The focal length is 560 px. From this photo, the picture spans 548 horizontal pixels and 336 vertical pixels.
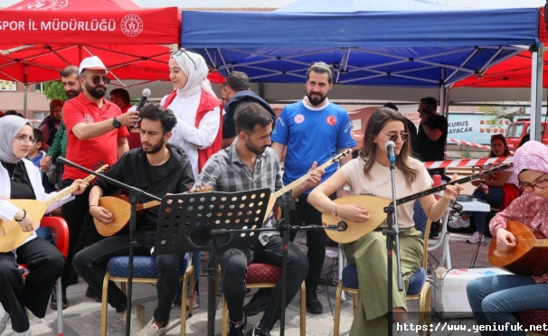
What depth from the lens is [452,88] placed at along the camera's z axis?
10.4 meters

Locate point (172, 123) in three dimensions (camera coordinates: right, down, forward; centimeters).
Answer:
(-65, -29, 355)

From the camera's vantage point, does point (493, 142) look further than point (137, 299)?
Yes

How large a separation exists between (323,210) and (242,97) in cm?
134

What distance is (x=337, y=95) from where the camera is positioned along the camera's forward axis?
1011cm

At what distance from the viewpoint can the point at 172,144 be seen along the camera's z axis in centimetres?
379

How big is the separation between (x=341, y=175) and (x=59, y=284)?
193 cm

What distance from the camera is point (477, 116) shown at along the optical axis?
18465 millimetres

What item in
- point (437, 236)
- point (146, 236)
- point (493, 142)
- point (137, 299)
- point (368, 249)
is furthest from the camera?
point (493, 142)

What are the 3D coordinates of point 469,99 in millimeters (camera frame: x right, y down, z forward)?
(3734, -1302, 10626)

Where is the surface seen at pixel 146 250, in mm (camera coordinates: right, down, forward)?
(-809, 527, 3537)

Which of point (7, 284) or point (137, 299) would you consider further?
point (137, 299)

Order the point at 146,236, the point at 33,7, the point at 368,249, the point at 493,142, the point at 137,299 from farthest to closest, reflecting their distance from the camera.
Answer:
the point at 493,142
the point at 33,7
the point at 137,299
the point at 146,236
the point at 368,249

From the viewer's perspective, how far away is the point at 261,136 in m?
3.33

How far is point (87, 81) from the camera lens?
4072mm

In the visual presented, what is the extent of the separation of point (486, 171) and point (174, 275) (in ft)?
6.00

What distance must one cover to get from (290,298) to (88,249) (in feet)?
4.25

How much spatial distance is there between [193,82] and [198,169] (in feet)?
2.08

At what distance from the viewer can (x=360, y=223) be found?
10.6 feet

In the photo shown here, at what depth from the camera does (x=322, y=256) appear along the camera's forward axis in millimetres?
4023

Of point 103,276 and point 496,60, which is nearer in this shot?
point 103,276

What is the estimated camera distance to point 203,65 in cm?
411

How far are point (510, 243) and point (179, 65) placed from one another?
8.13 feet
